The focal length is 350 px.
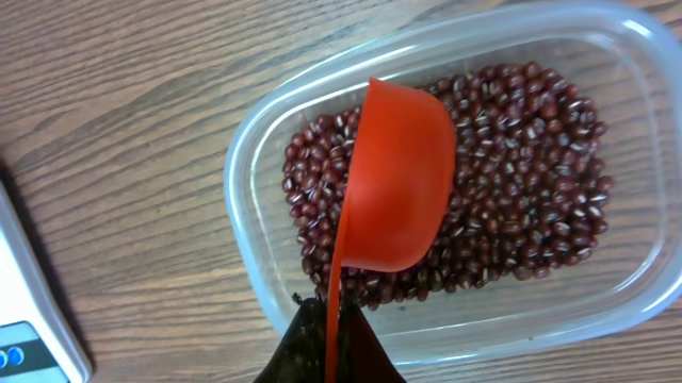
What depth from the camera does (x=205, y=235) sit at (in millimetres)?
216

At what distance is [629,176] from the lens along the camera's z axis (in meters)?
0.177

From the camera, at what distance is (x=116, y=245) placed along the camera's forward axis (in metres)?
0.226

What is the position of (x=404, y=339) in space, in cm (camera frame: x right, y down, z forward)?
(4.1, 9.2, 21.1)

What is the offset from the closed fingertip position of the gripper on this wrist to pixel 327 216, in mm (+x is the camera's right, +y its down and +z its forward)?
(-5, -23, 65)

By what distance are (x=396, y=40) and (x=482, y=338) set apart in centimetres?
17.7

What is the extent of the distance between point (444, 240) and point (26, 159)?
0.263m

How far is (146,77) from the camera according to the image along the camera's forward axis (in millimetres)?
201

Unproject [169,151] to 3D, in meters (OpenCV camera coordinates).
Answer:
(-0.102, -0.023, 0.208)

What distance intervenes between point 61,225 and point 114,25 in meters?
0.135

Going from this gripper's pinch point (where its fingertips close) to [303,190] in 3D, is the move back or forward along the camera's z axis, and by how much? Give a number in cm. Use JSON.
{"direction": "forward", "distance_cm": 6.6}

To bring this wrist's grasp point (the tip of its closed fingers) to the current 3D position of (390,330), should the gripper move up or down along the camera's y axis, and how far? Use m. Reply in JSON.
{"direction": "down", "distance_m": 0.051}

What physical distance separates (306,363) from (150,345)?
0.759 ft

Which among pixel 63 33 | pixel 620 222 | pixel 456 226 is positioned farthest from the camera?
pixel 63 33

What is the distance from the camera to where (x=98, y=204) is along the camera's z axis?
0.222 m

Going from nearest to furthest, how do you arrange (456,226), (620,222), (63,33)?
(456,226), (620,222), (63,33)

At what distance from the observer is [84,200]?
8.77 inches

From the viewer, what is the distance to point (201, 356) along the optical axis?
0.769 ft

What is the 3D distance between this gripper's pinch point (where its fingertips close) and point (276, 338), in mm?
149

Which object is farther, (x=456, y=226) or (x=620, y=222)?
(x=620, y=222)

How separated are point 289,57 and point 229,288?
0.479 feet

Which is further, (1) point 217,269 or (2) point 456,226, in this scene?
(1) point 217,269

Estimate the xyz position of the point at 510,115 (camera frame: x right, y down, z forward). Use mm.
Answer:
(72, -31, 144)

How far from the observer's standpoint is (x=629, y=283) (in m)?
0.188

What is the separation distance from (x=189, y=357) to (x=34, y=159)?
0.166 metres

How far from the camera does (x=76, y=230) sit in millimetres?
228
